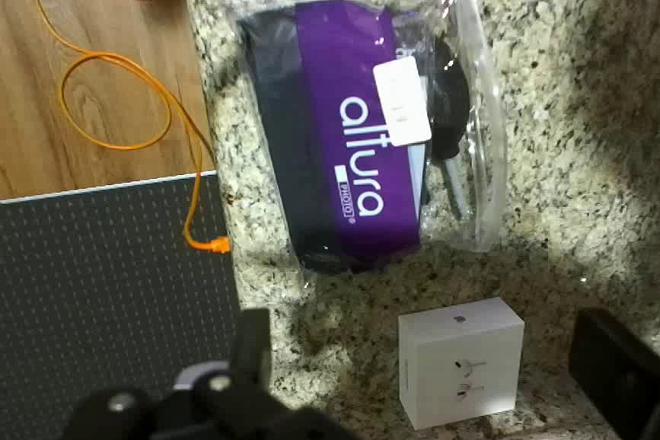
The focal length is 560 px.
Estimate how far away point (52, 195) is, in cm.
122.6
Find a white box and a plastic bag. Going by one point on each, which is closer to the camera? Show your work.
White box: pixel (460, 341), depth ≈ 47.5 cm
Plastic bag: pixel (372, 73), depth ≈ 33.5 cm
Comparison: 33.5 < 47.5
Closer: plastic bag
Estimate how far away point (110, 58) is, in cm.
113.3
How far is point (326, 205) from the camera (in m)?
0.39
